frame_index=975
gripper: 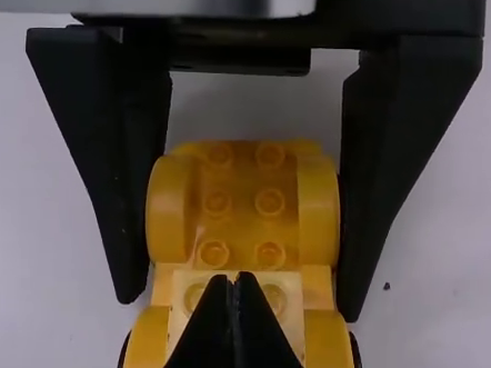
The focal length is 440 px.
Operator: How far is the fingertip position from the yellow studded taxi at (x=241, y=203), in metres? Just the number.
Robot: 0.033
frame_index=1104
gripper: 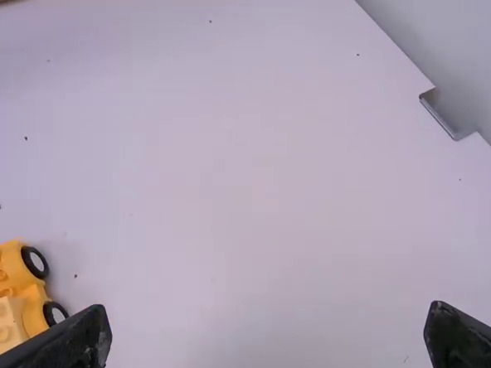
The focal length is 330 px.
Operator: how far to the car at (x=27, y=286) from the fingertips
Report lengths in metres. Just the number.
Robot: 0.219
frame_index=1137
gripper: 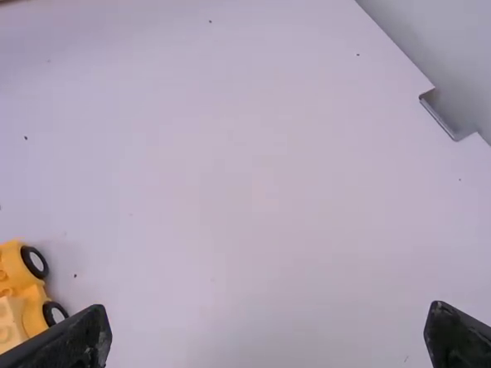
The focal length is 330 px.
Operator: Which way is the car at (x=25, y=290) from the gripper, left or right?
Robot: left
